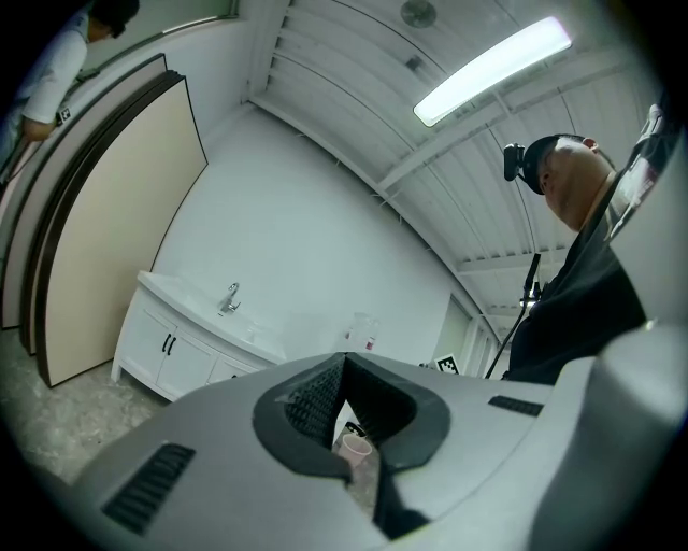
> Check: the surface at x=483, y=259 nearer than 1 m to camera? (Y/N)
N.
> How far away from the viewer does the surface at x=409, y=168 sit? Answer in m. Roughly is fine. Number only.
1.4
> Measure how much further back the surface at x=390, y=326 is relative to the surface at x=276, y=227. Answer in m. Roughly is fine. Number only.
0.5
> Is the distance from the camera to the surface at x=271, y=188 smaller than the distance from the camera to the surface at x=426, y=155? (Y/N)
N.
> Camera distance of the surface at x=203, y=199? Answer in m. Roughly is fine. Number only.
1.1
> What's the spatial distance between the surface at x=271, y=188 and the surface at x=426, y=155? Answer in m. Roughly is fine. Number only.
1.5
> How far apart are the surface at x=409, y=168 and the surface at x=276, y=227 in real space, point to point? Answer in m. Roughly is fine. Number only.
1.4
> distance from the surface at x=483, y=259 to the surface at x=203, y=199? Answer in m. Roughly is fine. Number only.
3.6
